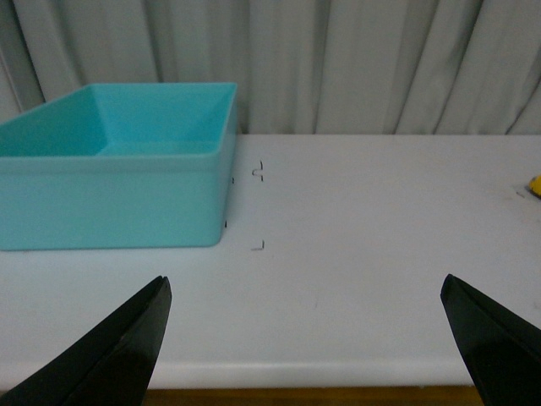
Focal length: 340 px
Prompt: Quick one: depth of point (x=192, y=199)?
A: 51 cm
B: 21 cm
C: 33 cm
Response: C

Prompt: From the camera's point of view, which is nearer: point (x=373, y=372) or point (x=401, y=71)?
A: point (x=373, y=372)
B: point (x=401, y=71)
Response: A

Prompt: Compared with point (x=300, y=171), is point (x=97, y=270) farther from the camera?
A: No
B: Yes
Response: A

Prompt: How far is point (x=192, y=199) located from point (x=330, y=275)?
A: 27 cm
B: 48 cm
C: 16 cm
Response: C

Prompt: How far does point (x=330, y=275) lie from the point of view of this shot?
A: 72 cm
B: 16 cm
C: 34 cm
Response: C

